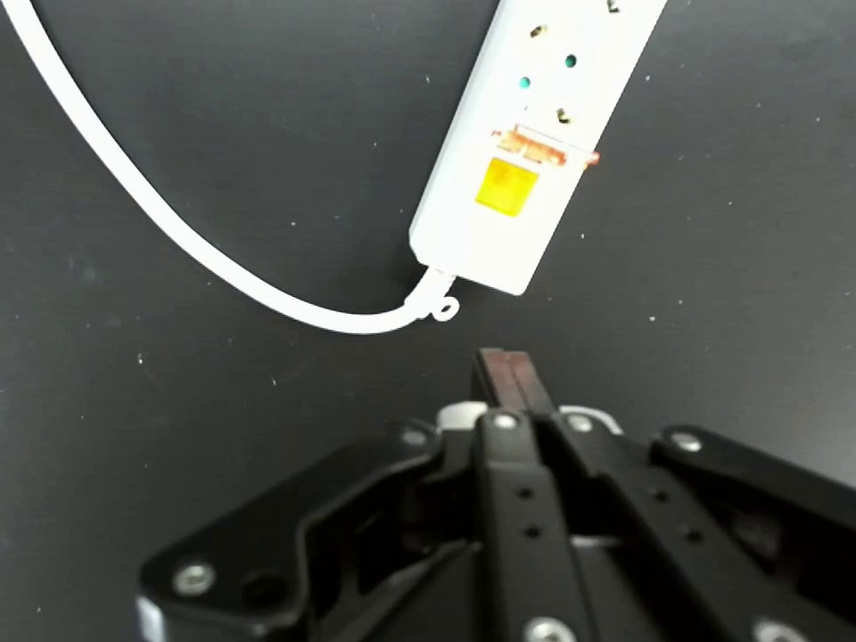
The yellow-orange switch: how wide? Measure in centimeters. Format: JSON
=> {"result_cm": 1.9}
I'm wondering how far the yellow-orange switch at column 507, row 185 is from the strip at column 474, row 206. Measure in centimeters. Format: JSON
=> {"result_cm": 1.5}
What's the distance from my viewpoint to the strip? Measure in centimeters. Format: JSON
=> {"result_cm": 26.1}
Find the distance between the yellow-orange switch and the camera. Measure in centimeters. Format: JSON
=> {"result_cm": 25.8}
